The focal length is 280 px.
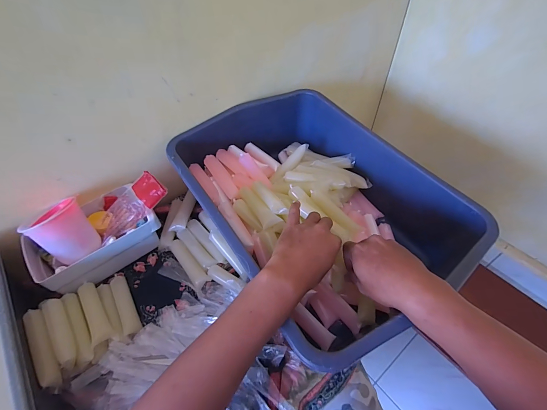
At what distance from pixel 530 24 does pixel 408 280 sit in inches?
28.97

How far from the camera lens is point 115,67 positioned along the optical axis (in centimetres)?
43.5

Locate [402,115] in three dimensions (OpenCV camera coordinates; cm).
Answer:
(43.8, -30.5, 96.9)

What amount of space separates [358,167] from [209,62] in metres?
0.358

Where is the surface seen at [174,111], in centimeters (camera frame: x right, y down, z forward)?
(-18.3, -17.1, 52.3)

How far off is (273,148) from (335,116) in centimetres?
16.1

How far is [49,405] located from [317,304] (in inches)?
15.13

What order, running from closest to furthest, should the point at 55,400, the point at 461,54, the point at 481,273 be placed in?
the point at 55,400 < the point at 461,54 < the point at 481,273

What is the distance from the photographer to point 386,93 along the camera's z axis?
96.2 cm

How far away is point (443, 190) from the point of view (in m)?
0.474

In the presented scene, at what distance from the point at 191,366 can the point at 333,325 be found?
25.4 centimetres

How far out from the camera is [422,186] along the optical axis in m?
0.507

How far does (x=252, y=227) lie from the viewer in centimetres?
49.3

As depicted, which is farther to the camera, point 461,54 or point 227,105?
point 461,54

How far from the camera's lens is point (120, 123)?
0.471 metres

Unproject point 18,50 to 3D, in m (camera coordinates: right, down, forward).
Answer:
(-0.321, -0.195, 0.358)

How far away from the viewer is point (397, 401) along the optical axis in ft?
3.093

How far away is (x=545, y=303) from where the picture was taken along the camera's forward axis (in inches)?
33.29

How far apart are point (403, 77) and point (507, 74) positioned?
26.0 centimetres

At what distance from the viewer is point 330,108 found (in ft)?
1.985

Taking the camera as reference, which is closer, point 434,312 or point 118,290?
point 434,312

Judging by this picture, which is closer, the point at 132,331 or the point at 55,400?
the point at 55,400

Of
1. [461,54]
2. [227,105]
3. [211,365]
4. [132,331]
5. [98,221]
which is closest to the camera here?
[211,365]
